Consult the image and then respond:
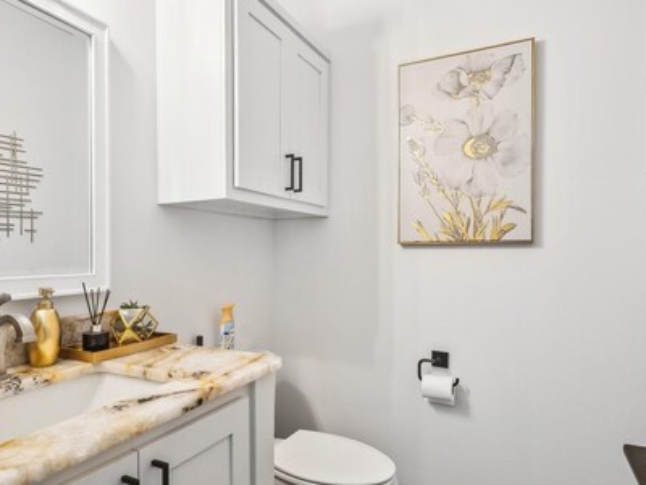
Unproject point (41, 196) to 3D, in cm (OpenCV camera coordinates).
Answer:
(-82, -13, 126)

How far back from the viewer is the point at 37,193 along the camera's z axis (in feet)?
4.10

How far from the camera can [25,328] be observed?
996mm

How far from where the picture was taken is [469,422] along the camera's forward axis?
1.90 m

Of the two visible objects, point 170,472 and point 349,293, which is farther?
point 349,293

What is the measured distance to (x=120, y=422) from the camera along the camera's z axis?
794 mm

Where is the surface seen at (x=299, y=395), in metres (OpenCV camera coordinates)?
(-0.12, 0.77, 2.24)

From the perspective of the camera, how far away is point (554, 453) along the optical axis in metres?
1.77

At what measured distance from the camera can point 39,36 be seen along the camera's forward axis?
1248 mm

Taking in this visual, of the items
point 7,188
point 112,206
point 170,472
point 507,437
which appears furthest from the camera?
point 507,437

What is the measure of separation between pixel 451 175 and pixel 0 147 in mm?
1598

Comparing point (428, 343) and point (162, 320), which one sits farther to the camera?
point (428, 343)

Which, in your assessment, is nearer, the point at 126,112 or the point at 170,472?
the point at 170,472

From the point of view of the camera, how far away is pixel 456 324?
1.93m

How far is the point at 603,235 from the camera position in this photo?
67.8 inches

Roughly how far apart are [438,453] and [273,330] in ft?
3.09

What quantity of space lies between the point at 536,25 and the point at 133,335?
6.20ft

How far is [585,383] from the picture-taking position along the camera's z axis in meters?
1.73

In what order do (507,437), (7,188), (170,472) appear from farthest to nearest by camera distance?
(507,437)
(7,188)
(170,472)

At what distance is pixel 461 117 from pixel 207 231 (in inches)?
45.7

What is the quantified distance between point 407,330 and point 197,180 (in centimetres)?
112

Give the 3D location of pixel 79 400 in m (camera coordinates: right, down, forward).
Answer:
(-0.66, 0.43, 1.16)

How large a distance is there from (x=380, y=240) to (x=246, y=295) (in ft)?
2.23
